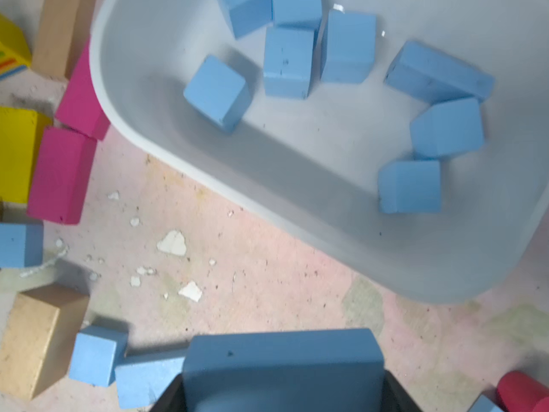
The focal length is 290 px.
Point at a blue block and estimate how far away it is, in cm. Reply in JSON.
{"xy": [277, 384], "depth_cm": 8.3}
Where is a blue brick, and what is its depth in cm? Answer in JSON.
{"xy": [11, 242], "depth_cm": 20.2}
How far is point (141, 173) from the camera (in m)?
0.217
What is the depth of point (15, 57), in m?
0.202
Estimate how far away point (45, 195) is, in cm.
20.2
